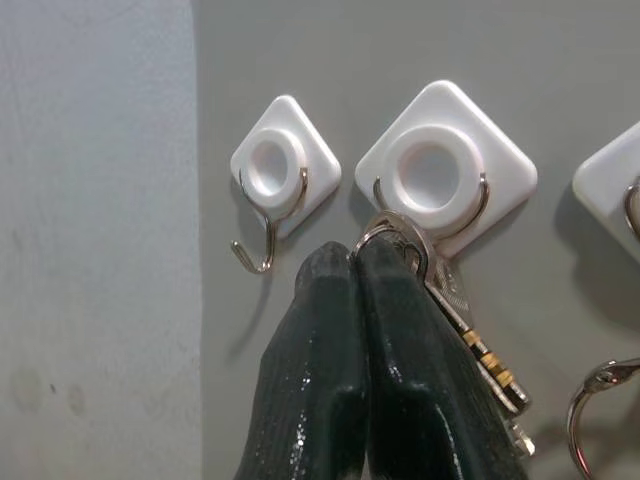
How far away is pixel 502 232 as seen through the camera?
0.359 feet

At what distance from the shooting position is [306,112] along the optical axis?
0.14 metres

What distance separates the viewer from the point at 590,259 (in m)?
0.10

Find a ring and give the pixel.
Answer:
(424, 243)

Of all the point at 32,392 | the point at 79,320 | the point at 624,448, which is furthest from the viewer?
the point at 32,392

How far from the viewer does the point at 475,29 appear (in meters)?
0.11

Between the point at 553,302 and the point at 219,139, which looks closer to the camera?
the point at 553,302

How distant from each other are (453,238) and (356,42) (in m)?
0.07

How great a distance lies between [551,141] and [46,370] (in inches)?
15.42

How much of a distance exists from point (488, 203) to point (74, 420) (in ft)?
1.13

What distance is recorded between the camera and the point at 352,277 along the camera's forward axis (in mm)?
85

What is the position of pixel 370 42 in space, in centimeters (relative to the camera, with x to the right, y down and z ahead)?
(1.7, -6.2, 12.8)

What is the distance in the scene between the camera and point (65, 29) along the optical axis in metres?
0.26

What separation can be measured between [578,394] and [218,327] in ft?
0.47

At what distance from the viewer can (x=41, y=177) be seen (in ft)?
0.99

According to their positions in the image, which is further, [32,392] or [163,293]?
[32,392]

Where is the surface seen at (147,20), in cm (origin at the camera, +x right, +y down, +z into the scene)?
(-8.6, -10.9, 20.3)

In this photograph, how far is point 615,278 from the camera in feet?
0.31
